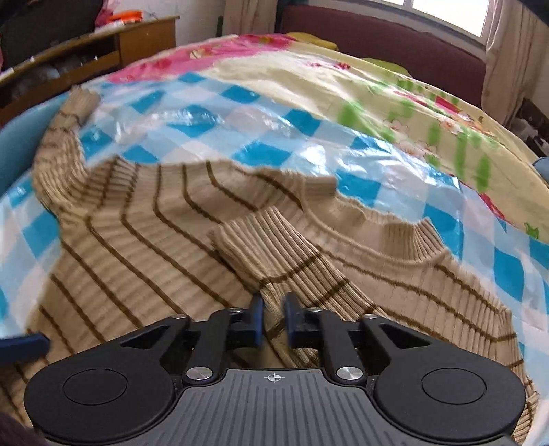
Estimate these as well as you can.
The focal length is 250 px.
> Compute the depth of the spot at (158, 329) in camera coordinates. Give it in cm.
approx. 8 centimetres
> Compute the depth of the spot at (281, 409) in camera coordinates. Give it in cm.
approx. 5 centimetres
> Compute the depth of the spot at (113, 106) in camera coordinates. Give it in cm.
approx. 31 centimetres
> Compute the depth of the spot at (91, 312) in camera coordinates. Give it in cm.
approx. 14 centimetres
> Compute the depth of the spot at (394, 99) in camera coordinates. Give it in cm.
approx. 41 centimetres
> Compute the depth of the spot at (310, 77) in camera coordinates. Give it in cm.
approx. 44 centimetres
